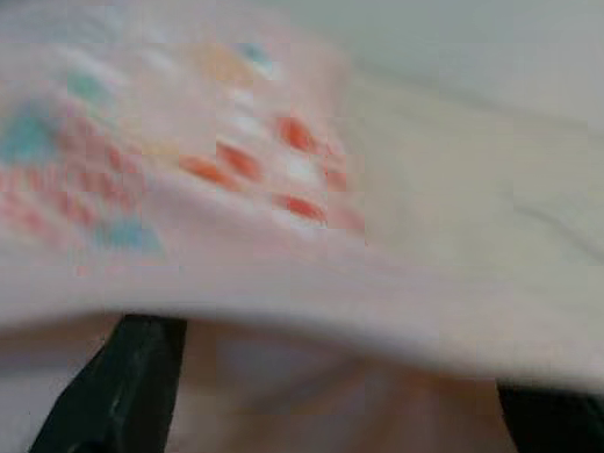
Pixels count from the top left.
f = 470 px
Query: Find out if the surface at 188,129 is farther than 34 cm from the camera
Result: No.
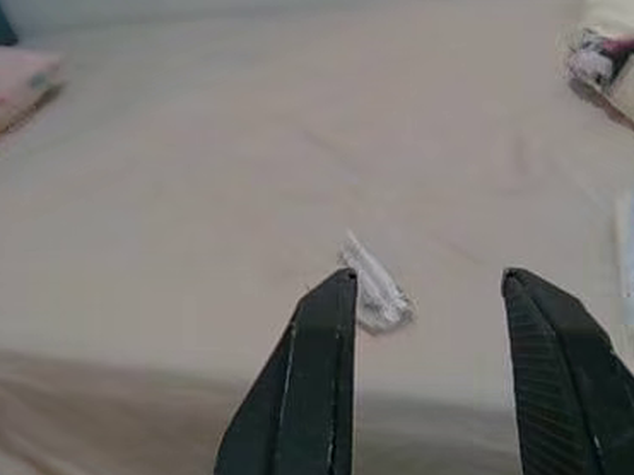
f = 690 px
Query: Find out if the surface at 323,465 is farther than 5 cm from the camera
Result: Yes.
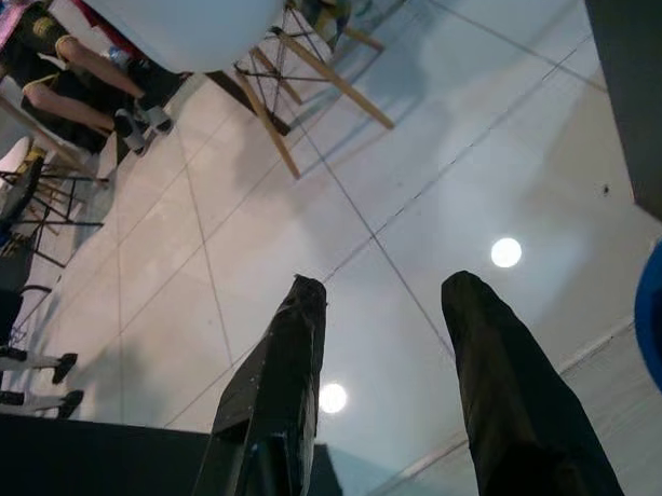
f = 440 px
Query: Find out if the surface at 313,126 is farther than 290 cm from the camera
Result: No.
